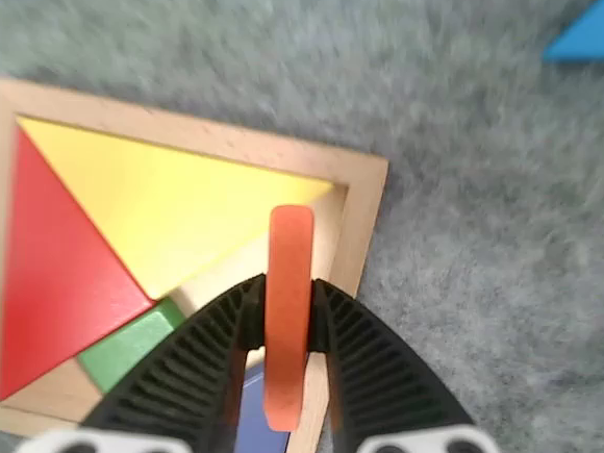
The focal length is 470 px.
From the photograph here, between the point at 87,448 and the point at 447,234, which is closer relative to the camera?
the point at 87,448

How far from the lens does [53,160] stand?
150 millimetres

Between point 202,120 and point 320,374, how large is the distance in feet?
0.306

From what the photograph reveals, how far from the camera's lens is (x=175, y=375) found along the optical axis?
0.296ft

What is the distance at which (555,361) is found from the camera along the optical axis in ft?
0.537

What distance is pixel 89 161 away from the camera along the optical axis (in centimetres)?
15.0

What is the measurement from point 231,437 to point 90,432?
0.098 feet

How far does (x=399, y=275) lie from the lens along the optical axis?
161 millimetres

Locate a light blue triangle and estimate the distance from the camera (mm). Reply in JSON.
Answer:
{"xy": [602, 25], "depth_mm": 128}

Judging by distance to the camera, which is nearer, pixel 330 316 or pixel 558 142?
pixel 330 316

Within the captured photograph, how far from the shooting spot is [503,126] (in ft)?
0.477

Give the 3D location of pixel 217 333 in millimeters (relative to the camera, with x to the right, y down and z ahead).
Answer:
(-18, 23, 103)

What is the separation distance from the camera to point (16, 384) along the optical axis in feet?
0.558

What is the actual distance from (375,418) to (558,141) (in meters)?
0.109

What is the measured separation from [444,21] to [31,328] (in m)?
0.167

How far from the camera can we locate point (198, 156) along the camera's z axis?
0.147 m

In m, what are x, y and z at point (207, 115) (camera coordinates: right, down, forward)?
(-0.030, -0.036, 0.152)
